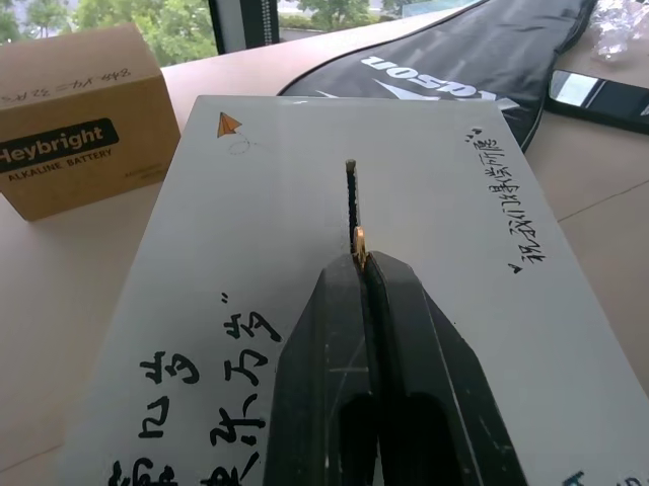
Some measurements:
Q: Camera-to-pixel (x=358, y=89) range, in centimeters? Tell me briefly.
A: Measured from the camera, pixel (x=358, y=89) is 41.3 centimetres away.
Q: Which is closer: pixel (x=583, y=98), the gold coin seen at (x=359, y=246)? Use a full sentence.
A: Comparing pixel (x=583, y=98) with the gold coin seen at (x=359, y=246), the nearer to the camera is the gold coin seen at (x=359, y=246).
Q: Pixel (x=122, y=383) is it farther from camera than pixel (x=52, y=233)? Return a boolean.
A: False
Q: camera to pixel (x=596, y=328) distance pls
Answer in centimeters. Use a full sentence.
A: In this image, the depth of pixel (x=596, y=328) is roughly 10.8 centimetres.
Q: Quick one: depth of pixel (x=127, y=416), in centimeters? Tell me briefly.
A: Measured from the camera, pixel (x=127, y=416) is 8.8 centimetres away.
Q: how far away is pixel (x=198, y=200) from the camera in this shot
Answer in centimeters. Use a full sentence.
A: Seen from the camera, pixel (x=198, y=200) lies at a depth of 13.1 centimetres.
